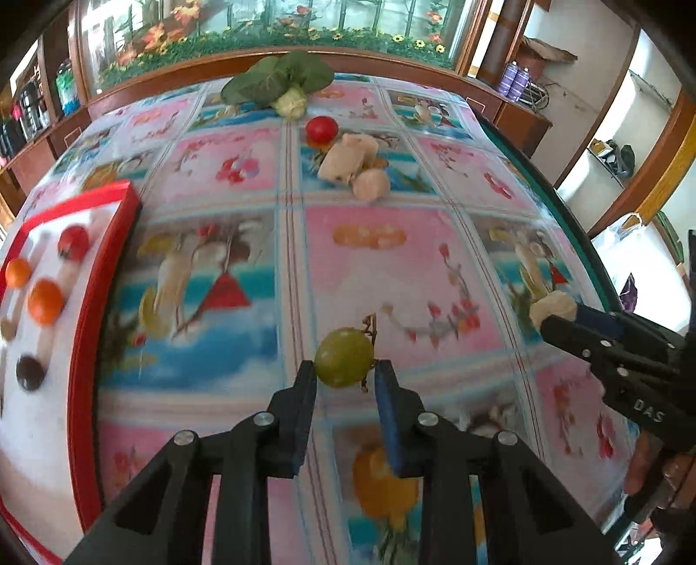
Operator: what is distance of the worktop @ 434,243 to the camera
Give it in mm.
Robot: Approximately 190 mm.
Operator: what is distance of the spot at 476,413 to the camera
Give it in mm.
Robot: Approximately 132 mm.
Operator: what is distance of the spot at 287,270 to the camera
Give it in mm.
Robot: Approximately 160 mm.
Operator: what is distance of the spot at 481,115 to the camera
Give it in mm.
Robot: Approximately 383 mm.
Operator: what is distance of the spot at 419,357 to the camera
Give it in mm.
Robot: Approximately 145 mm.
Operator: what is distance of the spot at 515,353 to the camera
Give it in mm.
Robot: Approximately 155 mm.
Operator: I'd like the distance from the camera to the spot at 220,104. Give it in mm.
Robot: 278 mm, roughly.
